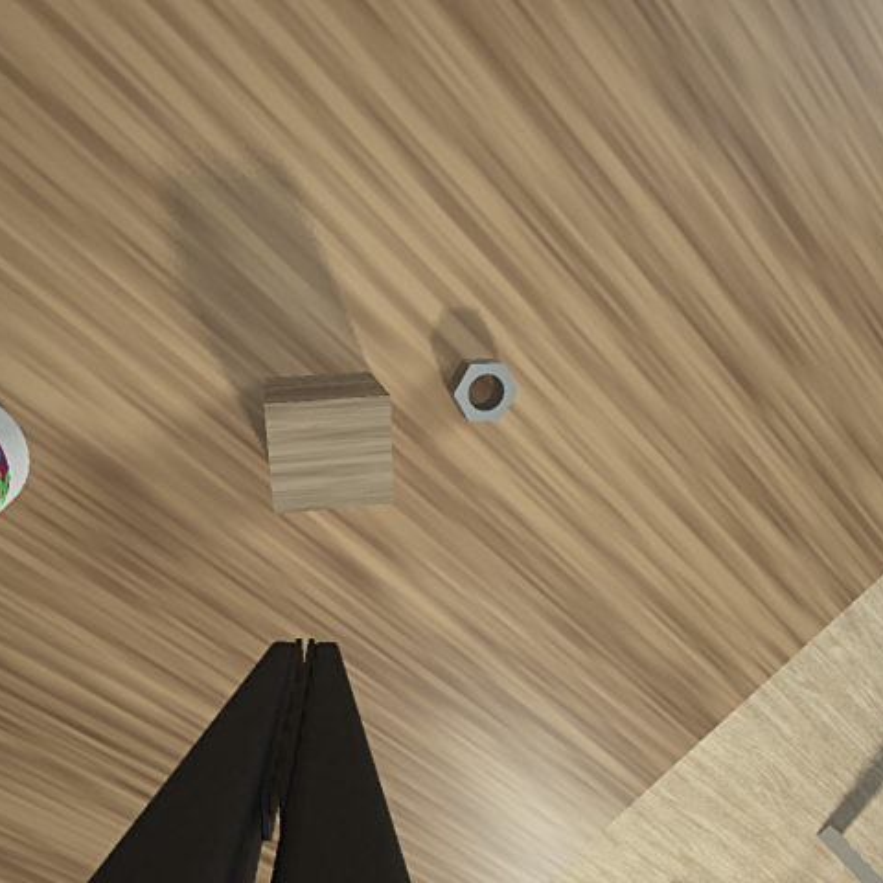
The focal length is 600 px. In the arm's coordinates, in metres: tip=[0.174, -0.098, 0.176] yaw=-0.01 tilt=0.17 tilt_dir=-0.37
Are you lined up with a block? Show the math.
Block: at (328, 442)
Going straight down, the gripper lands at: (292, 473)
Gap right in the image ~ 0.011 m
Gap up in the image ~ 0.008 m
Image right, in the arm's axes = (cos(yaw), sin(yaw)) = (cos(-0.01), sin(-0.01)) = (1.000, -0.010)
Image up, in the arm's axes = (-sin(yaw), cos(yaw)) = (0.010, 1.000)
Move = gap right * image right + gap up * image up = 0.011 * (1.000, -0.010) + 0.008 * (0.010, 1.000) = (0.011, 0.008) m
Goal = tip + move = (0.174, -0.098) + (0.011, 0.008) = (0.185, -0.090) m
Distance to move = sqrt(0.011**2 + 0.008**2) = 0.014 m
Lined up (within 0.02 m)? 0.014 < 0.02, so yes
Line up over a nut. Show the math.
Nut: at (495, 398)
Going straight down, the gripper lands at: (292, 473)
Gap right in the image ~ 0.071 m
Gap up in the image ~ 0.012 m
Image right, in the arm's axes = (cos(yaw), sin(yaw)) = (cos(-0.01), sin(-0.01)) = (1.000, -0.010)
Image up, in the arm's axes = (-sin(yaw), cos(yaw)) = (0.010, 1.000)
Move = gap right * image right + gap up * image up = 0.071 * (1.000, -0.010) + 0.012 * (0.010, 1.000) = (0.071, 0.011) m
Goal = tip + move = (0.174, -0.098) + (0.071, 0.011) = (0.245, -0.087) m
Distance to move = sqrt(0.071**2 + 0.011**2) = 0.072 m
Lined up already (within 0.02 m)? 0.072 >= 0.02, so no
